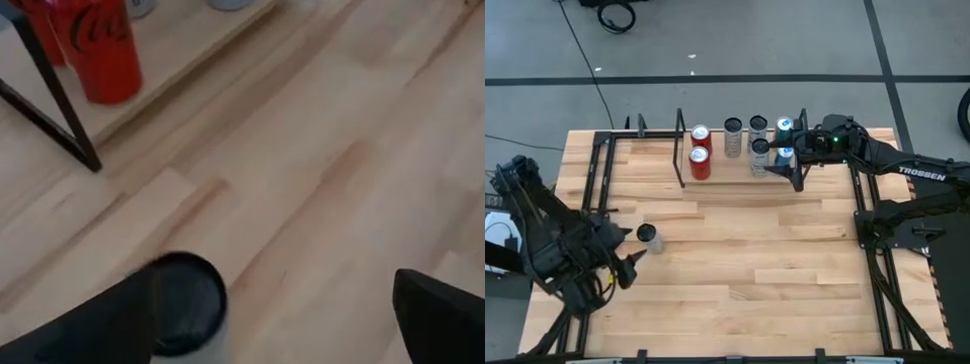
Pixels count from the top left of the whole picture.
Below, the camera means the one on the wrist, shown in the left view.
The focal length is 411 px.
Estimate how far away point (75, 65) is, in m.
0.358
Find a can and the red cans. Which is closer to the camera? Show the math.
Can: at (186, 308), depth ≈ 20.7 cm
Red cans: at (101, 44), depth ≈ 33.9 cm
Compare the depths: 20.7 < 33.9
Answer: can
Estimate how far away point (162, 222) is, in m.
0.400
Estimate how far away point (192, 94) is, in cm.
47.7
